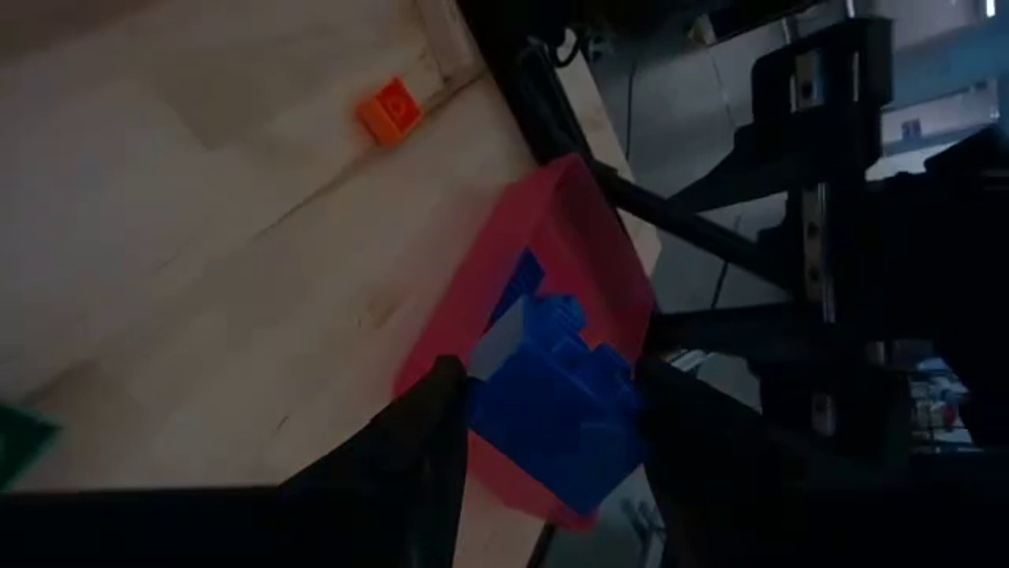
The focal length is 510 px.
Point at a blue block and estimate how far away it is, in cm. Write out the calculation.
Position in the image: (555, 379)
Edge pixels: (490, 330), (631, 470)
Span in the image = √((631 - 490)² + (470 - 330)²) = 199 px
True span ≈ 3.8 cm
Depth = focal length × true span / span in the image = 510 × 3.8 / 199 = 9.7 cm
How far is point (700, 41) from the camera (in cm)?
340.5
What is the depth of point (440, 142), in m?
0.402
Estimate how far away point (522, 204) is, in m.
0.412
